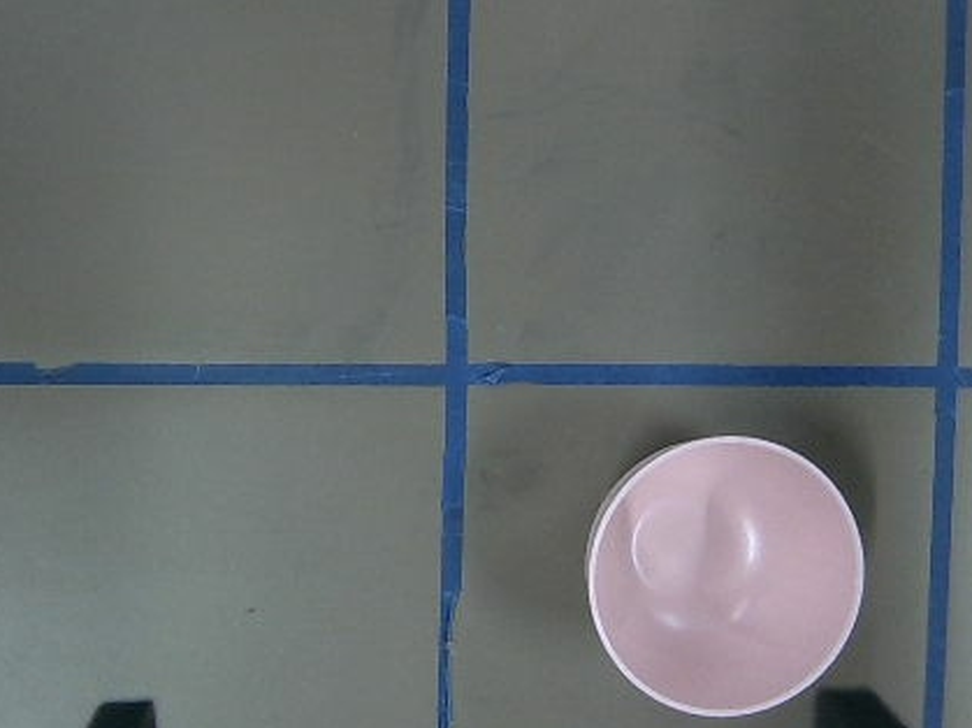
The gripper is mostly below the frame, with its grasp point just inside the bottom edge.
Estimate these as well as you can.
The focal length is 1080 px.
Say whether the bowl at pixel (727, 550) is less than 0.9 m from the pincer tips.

yes

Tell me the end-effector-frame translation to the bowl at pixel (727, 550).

right 0.138 m; down 0.079 m; forward 0.337 m

